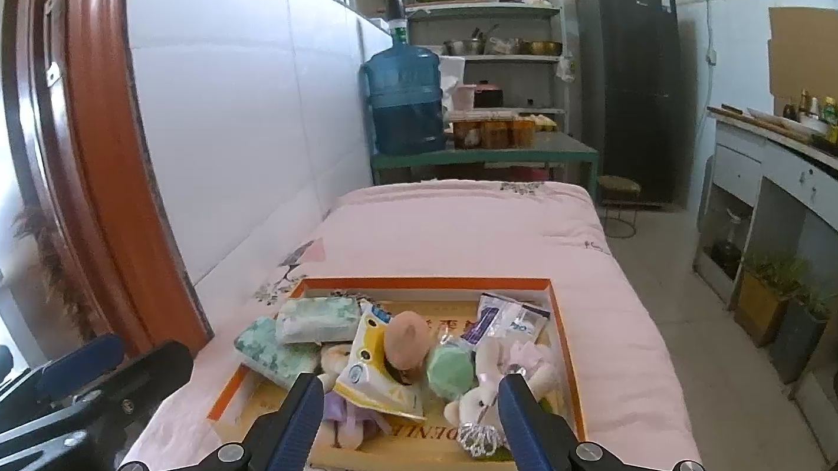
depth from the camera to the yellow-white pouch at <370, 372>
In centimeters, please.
About 27.6 cm.

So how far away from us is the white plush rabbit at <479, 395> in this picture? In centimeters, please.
About 23.8 cm.

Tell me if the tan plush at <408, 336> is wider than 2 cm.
Yes.

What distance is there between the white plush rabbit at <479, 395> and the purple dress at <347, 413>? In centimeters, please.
About 10.4 cm.

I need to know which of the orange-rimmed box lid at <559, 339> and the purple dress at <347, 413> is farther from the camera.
The orange-rimmed box lid.

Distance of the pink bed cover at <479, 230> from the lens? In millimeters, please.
About 601 mm.

